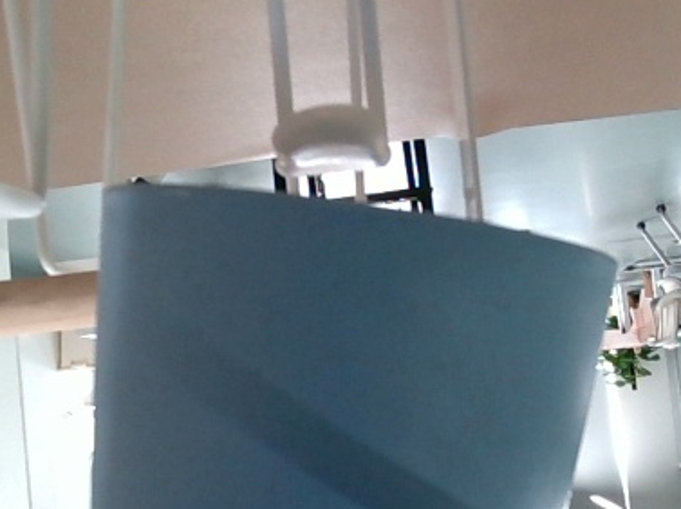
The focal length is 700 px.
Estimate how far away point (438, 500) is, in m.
0.084
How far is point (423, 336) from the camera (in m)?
0.078
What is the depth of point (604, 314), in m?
0.094
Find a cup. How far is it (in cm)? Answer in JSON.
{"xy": [344, 390], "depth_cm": 7.8}
